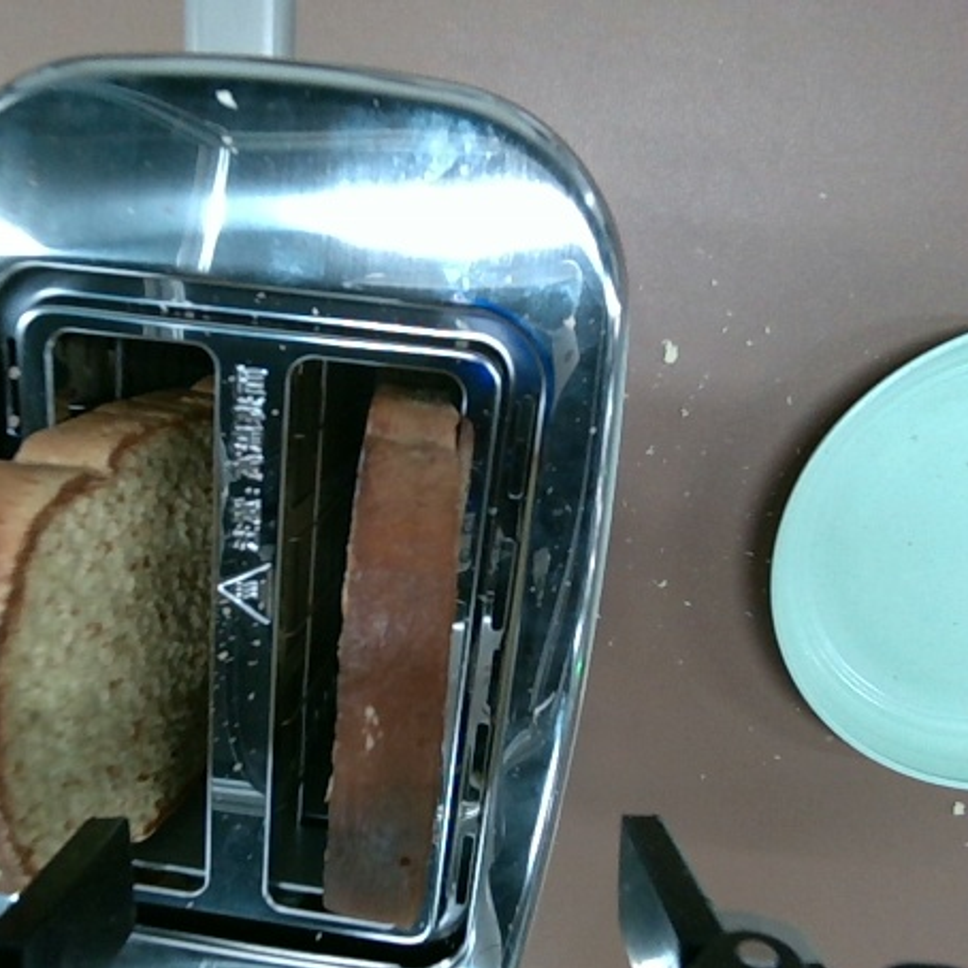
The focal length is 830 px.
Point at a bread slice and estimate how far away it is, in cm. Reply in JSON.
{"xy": [416, 446], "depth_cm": 15.8}
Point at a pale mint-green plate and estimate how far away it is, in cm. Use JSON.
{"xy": [939, 576], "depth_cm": 34.2}
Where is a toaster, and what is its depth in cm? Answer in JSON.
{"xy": [288, 233], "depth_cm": 15.9}
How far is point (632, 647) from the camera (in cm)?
37.3
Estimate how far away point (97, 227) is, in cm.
16.2
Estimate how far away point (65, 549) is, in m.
0.157
